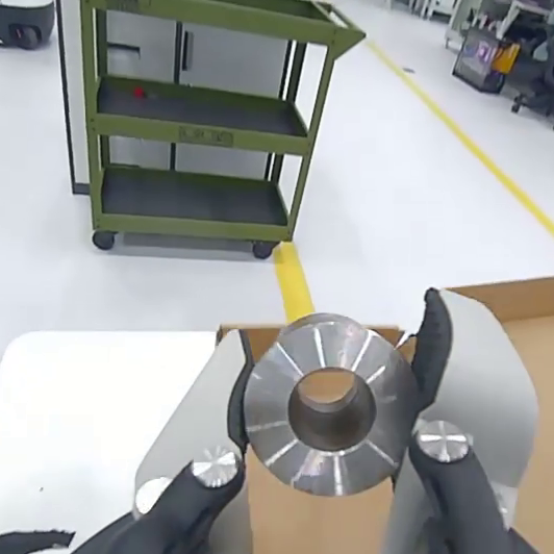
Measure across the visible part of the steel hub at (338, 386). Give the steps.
True size ~ 3.9 cm
Endpoints: (297, 489), (363, 325)
Apparent size = sqrt((363 - 297)**2 + (489 - 325)**2) = 177 px
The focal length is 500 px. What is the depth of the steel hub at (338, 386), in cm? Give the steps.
Distance from the camera = focal length * true size / apparent size = 500 * 3.9 / 177 = 11.0 cm
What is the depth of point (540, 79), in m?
3.650
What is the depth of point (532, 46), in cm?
362.1
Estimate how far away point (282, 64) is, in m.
1.612
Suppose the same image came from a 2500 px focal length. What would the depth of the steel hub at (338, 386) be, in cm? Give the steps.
Distance from the camera = focal length * true size / apparent size = 2500 * 3.9 / 177 = 55.1 cm
